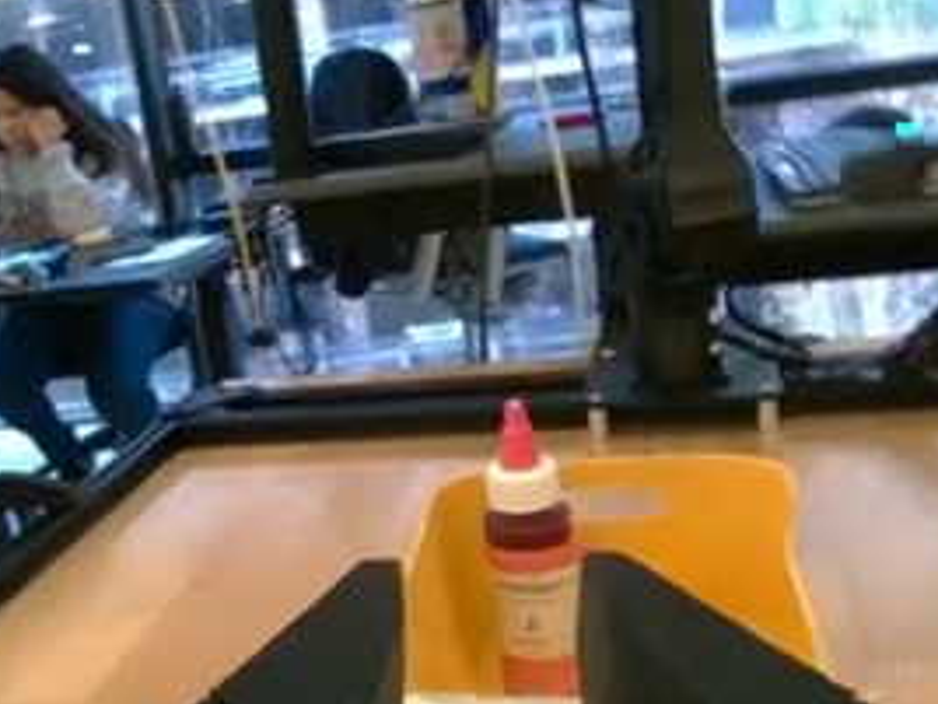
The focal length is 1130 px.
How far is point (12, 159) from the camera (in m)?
2.732
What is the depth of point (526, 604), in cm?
45.6
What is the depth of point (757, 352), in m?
0.794
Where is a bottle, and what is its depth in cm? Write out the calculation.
Position in the image: (530, 520)
Edges: (488, 548), (575, 548)
Size in pixels = 575 − 488 = 87 px
Real size ≈ 3.6 cm
Distance from the camera = focal length × real size / size in pixels = 1130 × 3.6 / 87 = 46.8 cm
